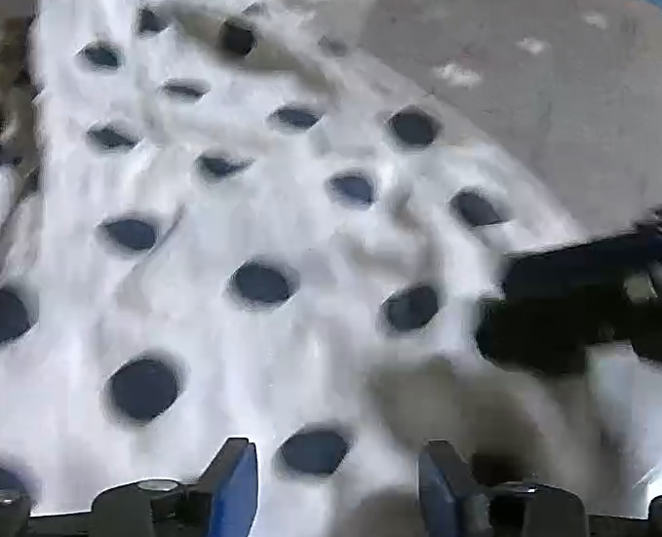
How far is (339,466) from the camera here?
0.179 meters

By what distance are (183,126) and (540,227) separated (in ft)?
0.476

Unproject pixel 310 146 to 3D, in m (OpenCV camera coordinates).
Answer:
(-0.008, -0.048, 0.283)

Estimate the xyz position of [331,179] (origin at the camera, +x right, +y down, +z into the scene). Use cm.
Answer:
(0.0, -3.3, 26.8)

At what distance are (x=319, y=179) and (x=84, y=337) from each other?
0.361 ft

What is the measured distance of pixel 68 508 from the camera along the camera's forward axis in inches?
6.07

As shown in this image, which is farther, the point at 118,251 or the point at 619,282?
the point at 118,251

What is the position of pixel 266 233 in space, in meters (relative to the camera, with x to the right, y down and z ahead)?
(-0.022, -0.012, 0.243)

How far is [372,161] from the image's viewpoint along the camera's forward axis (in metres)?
0.278

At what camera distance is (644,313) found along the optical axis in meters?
0.146

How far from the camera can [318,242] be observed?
0.242m

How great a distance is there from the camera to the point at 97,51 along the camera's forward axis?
30.8 centimetres

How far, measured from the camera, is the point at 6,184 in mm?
249

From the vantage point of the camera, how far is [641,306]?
0.483ft

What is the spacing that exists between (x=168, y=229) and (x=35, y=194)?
0.050 meters

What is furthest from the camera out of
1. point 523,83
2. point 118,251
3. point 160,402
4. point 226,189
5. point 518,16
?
point 518,16

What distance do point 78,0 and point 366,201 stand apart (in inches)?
7.25

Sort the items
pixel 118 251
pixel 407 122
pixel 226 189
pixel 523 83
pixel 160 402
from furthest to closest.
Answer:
pixel 523 83 → pixel 407 122 → pixel 226 189 → pixel 118 251 → pixel 160 402

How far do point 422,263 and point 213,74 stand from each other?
14.9 cm

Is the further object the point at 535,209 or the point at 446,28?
the point at 446,28

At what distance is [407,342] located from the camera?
0.212 meters

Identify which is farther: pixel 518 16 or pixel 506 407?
pixel 518 16

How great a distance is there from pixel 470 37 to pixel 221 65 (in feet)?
0.623
